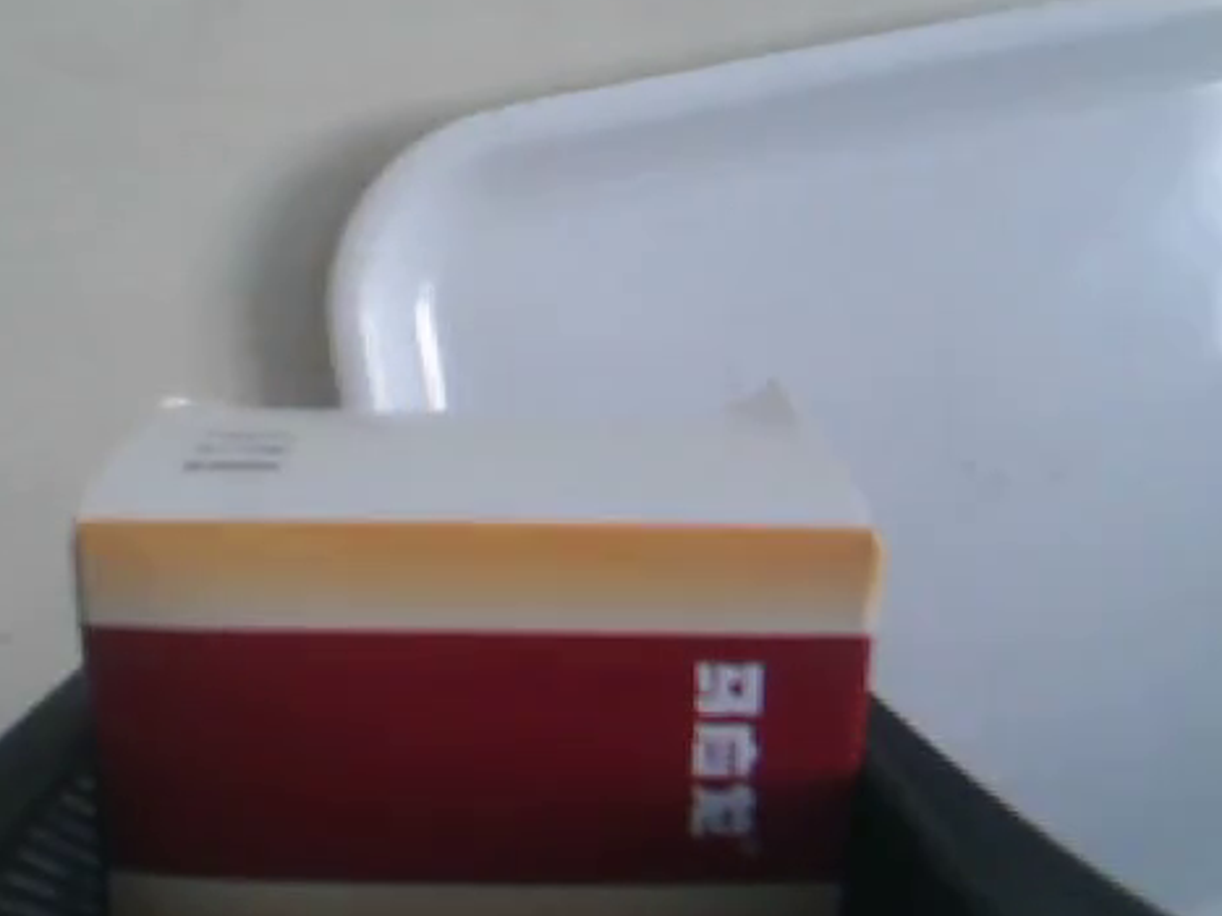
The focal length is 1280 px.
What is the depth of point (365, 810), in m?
0.093
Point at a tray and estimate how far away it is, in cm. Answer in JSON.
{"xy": [1011, 239], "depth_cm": 23.0}
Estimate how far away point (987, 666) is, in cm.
23.9
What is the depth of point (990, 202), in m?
0.229
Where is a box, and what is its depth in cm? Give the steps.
Pixel: (482, 710)
Edges: (101, 749), (865, 736)
Size in the image = √((865 − 101)² + (749 − 736)²) = 764 px
Real size ≈ 5.6 cm
Depth = focal length × real size ÷ size in the image = 1280 × 5.6 ÷ 764 = 9.4 cm
